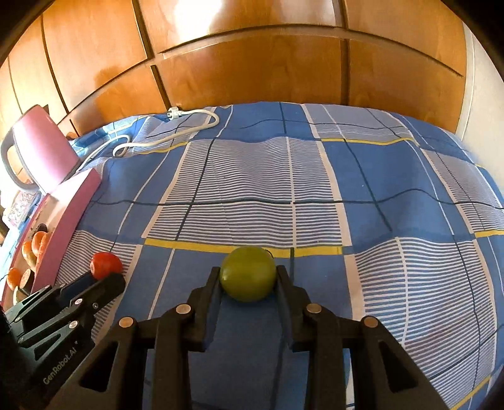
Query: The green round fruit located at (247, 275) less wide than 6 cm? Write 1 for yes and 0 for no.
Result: 1
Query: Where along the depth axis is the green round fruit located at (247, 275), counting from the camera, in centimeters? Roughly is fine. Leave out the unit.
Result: 10
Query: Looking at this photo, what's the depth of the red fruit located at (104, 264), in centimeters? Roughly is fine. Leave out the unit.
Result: 12
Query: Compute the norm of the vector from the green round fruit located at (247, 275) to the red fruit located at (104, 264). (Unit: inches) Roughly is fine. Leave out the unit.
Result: 5
